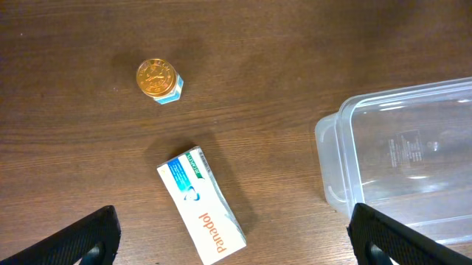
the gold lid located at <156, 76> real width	39 mm.
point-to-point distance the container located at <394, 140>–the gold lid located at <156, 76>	292 mm.
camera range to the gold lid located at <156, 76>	243 mm.
